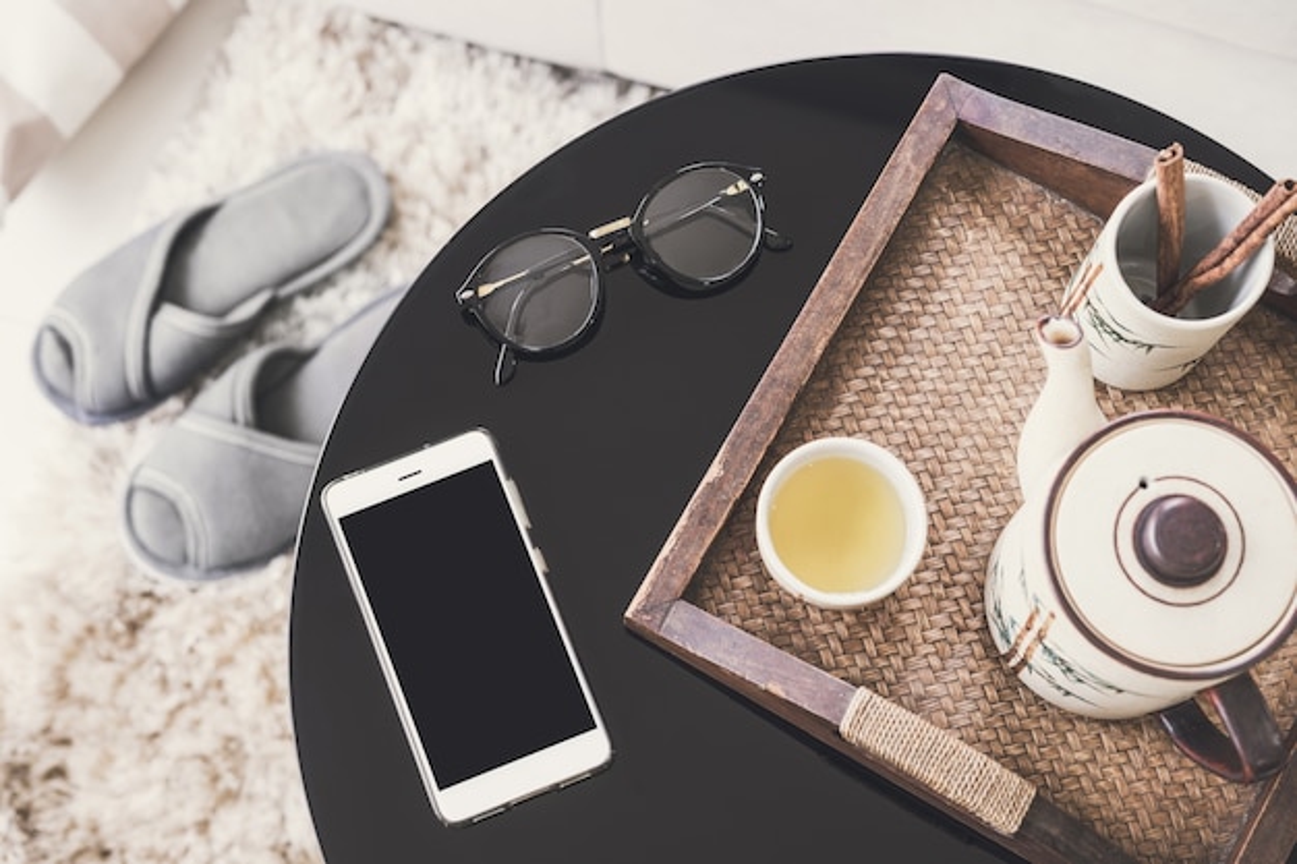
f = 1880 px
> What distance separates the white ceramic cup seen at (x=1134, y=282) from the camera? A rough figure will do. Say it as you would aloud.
seven hundred twenty-five millimetres
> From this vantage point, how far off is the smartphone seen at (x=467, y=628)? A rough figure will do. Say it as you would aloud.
seven hundred ninety-five millimetres
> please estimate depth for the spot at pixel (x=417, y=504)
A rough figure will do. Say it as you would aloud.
eight hundred nine millimetres
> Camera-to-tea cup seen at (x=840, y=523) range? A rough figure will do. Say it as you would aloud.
seven hundred forty-eight millimetres
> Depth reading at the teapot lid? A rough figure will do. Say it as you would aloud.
six hundred six millimetres
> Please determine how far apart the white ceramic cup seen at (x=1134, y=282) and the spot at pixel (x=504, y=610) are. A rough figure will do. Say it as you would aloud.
two hundred ninety millimetres
